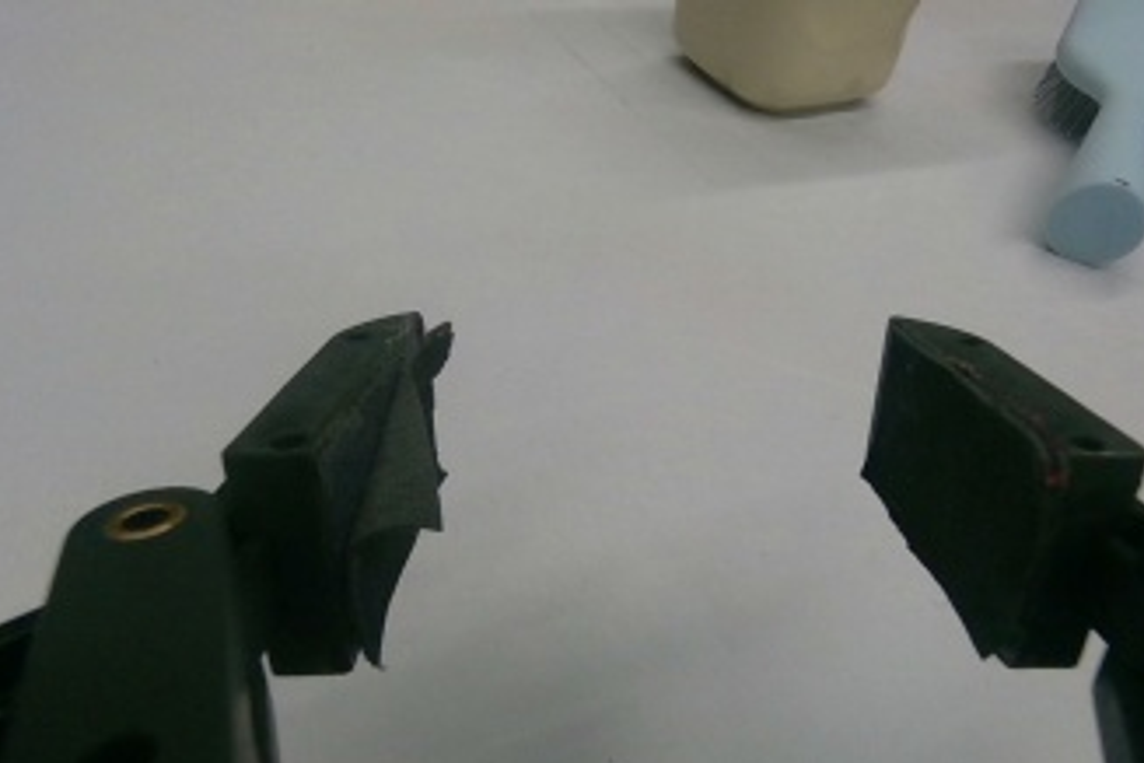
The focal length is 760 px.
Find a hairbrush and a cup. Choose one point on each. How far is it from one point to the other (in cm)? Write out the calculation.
Hairbrush: at (1135, 113), depth ≈ 29.4 cm
Cup: at (792, 50), depth ≈ 29.3 cm
Offset in the image plane ≈ 13.6 cm
Depth offset = 29.4 - 29.3 = 0.1 cm
Total distance = √(offset in the image plane² + depth offset²) = √(13.6² + 0.1²) = 13.6 cm
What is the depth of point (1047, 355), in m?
0.226
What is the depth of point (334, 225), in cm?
22.3
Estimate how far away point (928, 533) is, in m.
0.097
